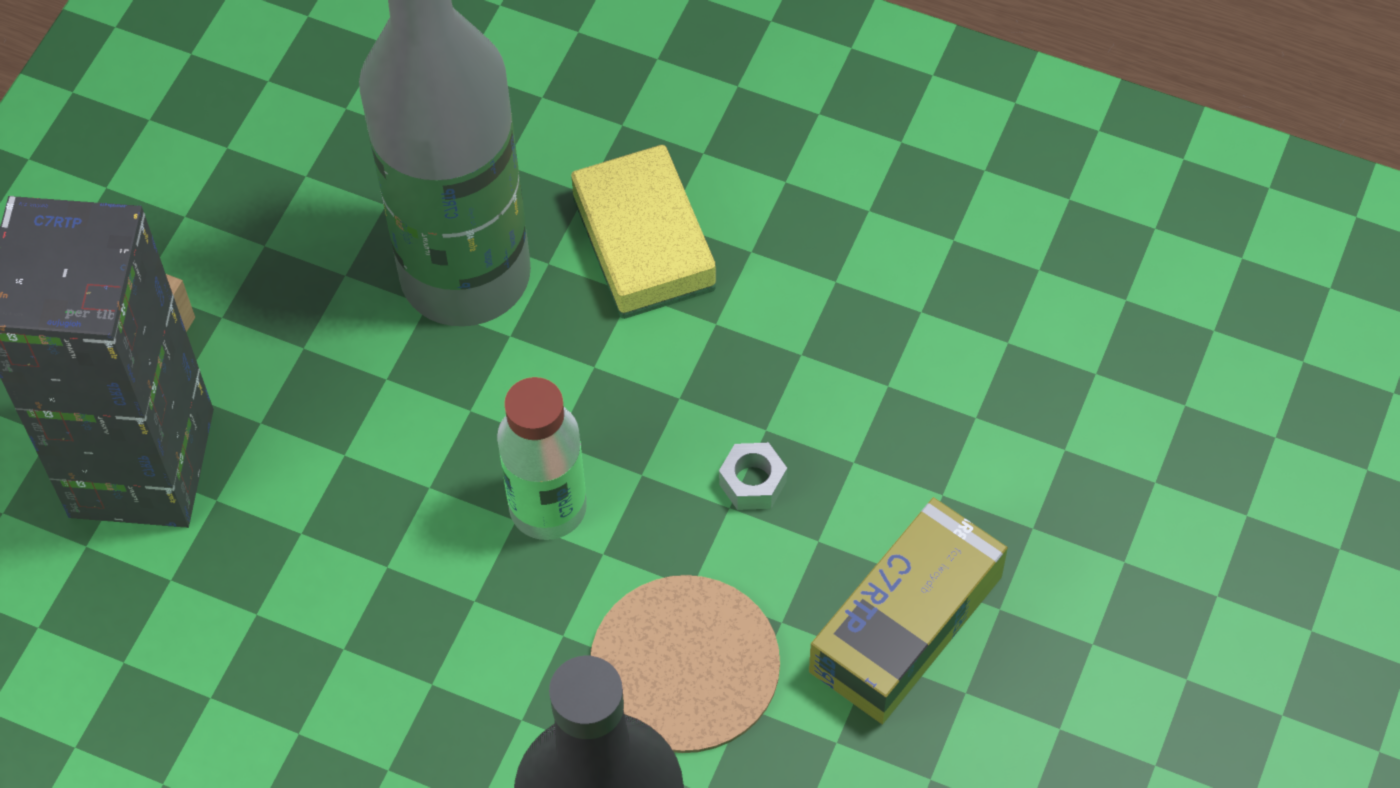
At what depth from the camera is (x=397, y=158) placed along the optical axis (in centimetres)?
139.6

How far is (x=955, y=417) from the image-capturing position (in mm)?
1502

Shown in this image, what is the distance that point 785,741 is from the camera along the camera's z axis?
4.626 feet

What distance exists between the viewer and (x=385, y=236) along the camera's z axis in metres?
1.56

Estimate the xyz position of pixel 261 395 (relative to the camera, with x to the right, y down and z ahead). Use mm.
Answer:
(-246, 1, 1515)

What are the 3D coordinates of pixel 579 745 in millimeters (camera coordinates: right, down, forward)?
(-50, 146, 1117)

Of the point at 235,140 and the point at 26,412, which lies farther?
the point at 235,140

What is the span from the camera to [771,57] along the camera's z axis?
63.93 inches

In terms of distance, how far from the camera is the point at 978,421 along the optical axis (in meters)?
1.50

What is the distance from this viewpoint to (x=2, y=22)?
7.985ft

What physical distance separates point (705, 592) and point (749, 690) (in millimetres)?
61

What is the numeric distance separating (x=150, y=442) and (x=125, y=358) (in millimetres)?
80

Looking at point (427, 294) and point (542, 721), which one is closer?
point (542, 721)

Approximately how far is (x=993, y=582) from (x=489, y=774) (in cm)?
28.6

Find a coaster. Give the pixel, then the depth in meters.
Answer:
(691, 659), 1.429 meters

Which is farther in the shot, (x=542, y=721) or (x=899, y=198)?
(x=899, y=198)

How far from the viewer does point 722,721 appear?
1.41m

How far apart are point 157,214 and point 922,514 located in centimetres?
48.8
